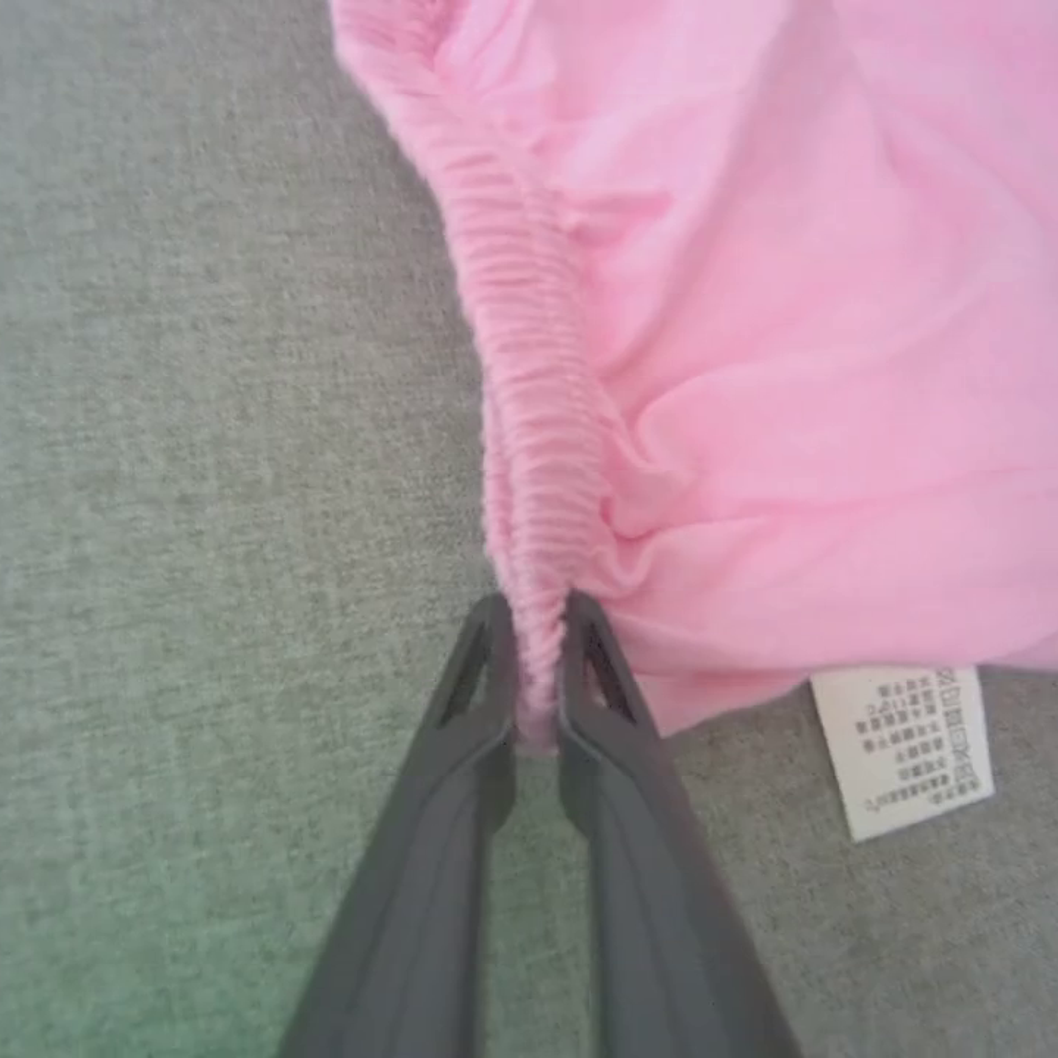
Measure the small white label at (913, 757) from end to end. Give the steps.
True size ≈ 2.5 cm
Edge pixels: (890, 667), (930, 819)
Size in the image = √((930 - 890)² + (819 - 667)²) = 157 px
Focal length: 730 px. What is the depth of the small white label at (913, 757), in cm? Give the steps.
Depth = focal length × true size / size in the image = 730 × 2.5 / 157 = 11.6 cm
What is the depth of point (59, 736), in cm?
9.0
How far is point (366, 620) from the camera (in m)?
0.101
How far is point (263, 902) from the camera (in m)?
0.089
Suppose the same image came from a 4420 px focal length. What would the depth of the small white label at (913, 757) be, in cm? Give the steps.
Depth = focal length × true size / size in the image = 4420 × 2.5 / 157 = 70.4 cm
